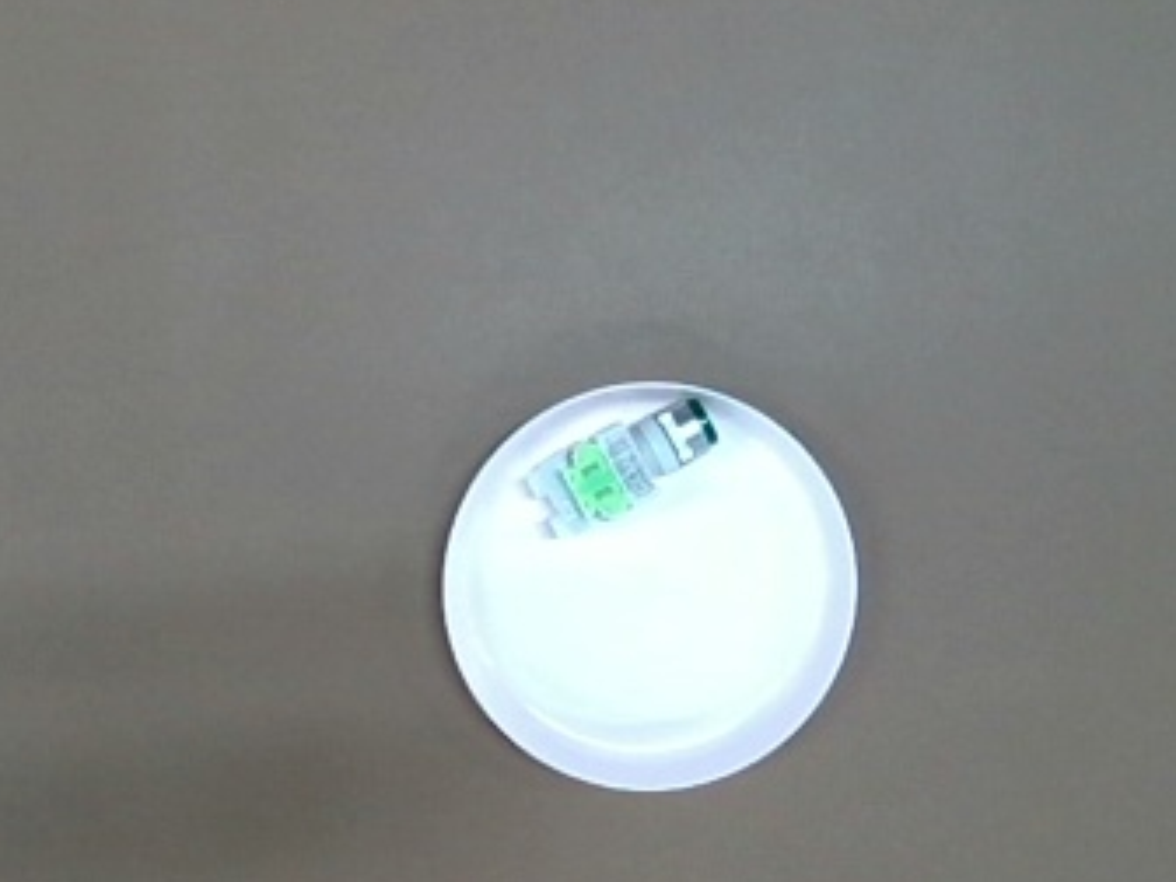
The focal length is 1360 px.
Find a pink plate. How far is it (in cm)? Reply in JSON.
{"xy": [656, 645], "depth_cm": 62.2}
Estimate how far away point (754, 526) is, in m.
0.615
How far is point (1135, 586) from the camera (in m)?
0.614
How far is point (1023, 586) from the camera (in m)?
0.616
